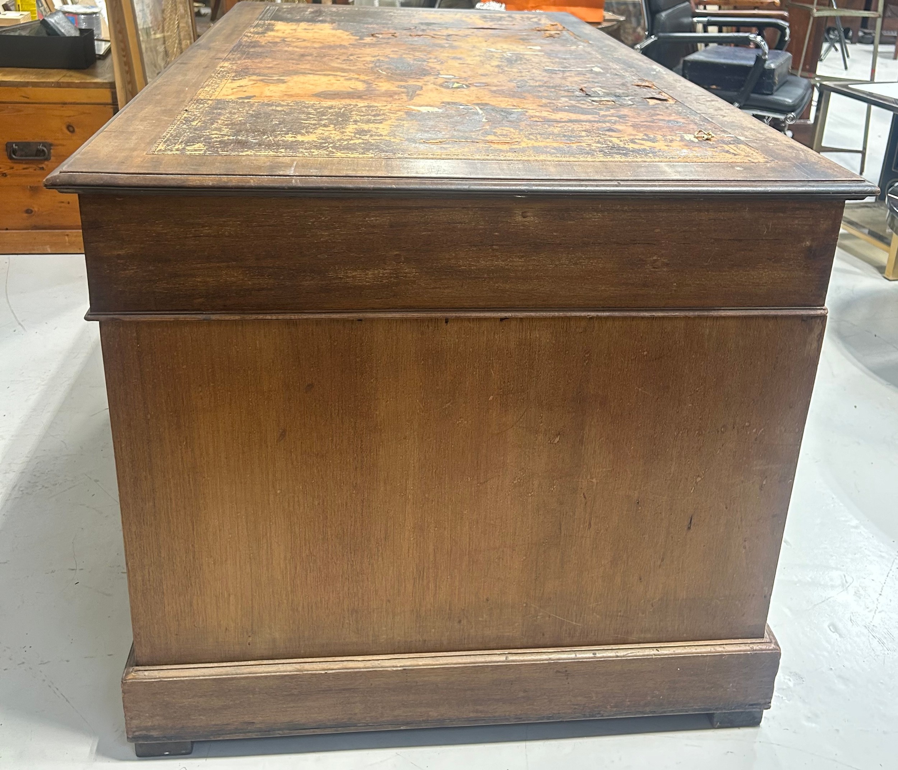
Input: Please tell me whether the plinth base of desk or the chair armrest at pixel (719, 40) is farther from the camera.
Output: chair armrest
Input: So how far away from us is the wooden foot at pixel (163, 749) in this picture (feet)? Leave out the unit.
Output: 6.7
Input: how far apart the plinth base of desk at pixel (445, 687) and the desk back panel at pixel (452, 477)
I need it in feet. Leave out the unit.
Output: 1.1
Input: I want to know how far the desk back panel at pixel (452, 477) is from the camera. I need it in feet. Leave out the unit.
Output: 6.5
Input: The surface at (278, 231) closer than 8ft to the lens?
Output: Yes.
